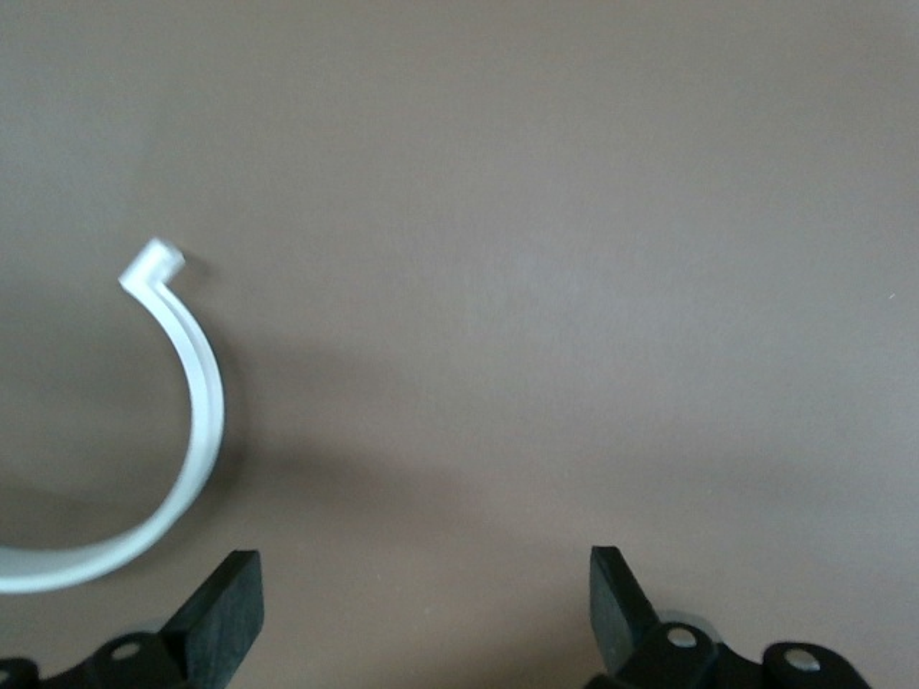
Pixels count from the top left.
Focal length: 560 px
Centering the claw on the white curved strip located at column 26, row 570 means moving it 20 cm left and 5 cm down.
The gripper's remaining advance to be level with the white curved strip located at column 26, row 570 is 10 cm.
